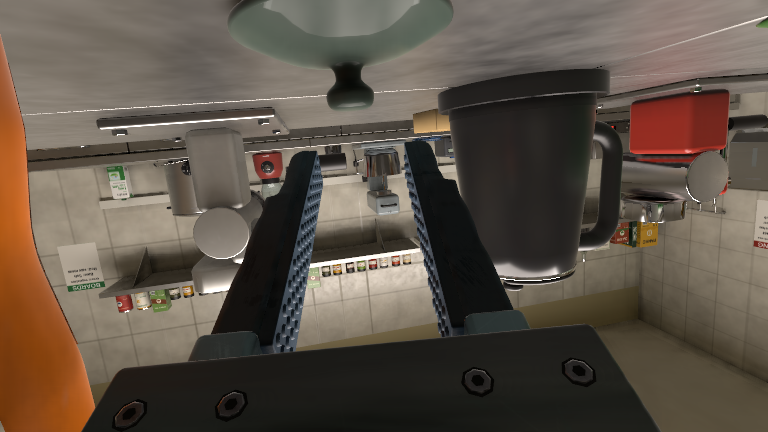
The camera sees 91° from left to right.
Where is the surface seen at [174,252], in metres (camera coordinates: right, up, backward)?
(-1.370, -0.239, -2.459)

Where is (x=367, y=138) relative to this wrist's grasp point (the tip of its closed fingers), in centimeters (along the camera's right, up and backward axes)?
(-7.3, 36.5, -171.9)

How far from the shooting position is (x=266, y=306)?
0.285 ft

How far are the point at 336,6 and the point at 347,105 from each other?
3.8 cm

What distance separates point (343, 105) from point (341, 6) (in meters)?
0.04

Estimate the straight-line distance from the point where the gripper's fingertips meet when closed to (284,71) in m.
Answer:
0.13

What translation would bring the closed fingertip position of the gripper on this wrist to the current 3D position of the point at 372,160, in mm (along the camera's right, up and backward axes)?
(-55, 289, -1947)

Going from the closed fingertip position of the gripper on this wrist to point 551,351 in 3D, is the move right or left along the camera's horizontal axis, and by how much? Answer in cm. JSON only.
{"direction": "right", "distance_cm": 3.6}

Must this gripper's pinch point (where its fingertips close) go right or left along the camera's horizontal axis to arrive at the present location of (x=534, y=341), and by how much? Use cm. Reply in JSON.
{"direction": "right", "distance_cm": 3.4}

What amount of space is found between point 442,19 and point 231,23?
0.245 ft

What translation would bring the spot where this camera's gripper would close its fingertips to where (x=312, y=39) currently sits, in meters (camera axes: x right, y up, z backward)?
(-0.015, 0.036, 0.039)

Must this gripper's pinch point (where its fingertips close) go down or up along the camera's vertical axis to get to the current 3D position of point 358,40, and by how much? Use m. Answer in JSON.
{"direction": "up", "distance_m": 0.037}

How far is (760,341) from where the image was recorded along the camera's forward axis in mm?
2383

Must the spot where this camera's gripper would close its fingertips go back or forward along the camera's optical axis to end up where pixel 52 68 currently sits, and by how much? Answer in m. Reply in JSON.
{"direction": "forward", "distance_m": 0.031}

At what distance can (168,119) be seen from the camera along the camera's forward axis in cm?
39.8

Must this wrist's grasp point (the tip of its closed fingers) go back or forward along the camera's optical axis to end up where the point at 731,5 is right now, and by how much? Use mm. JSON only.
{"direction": "forward", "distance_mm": 30}

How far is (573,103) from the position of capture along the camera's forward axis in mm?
359

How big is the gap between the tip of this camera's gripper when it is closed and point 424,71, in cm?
16.6

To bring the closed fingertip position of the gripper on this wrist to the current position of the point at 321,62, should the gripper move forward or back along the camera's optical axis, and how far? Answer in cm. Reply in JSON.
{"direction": "back", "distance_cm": 2.1}

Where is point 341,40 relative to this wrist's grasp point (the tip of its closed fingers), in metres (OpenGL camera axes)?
(-0.005, 0.036, 0.038)
